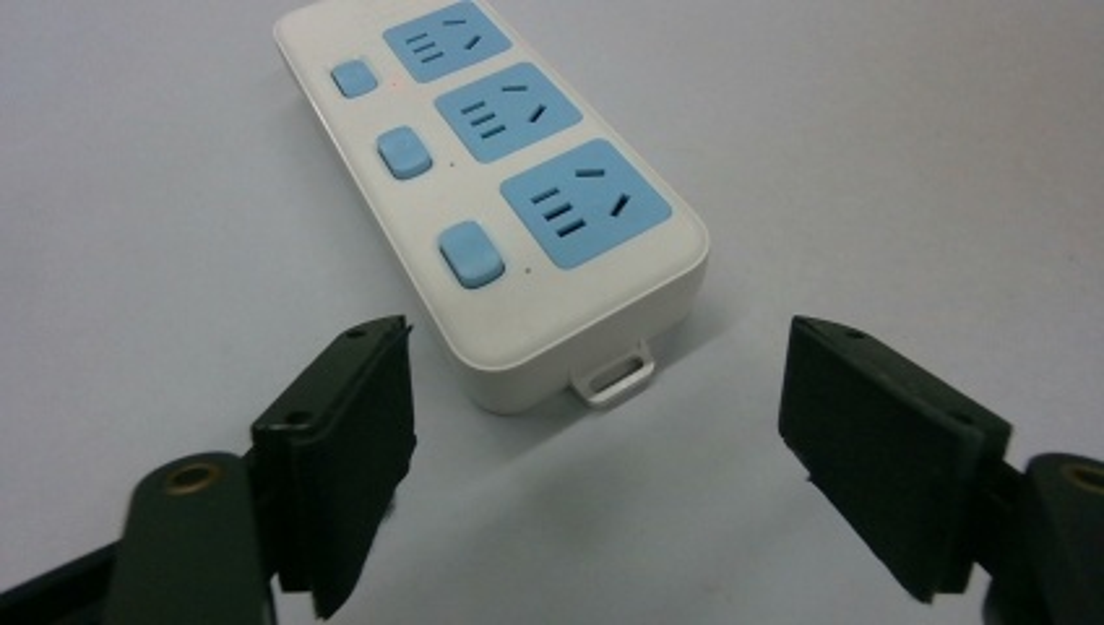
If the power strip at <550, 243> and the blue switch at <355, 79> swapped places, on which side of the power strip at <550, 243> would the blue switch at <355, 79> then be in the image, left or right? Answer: right
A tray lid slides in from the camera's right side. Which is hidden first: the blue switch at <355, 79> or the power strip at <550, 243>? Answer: the power strip
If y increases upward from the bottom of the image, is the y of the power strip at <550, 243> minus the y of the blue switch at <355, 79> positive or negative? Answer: negative
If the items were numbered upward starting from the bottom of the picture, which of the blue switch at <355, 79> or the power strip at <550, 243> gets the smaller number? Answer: the power strip
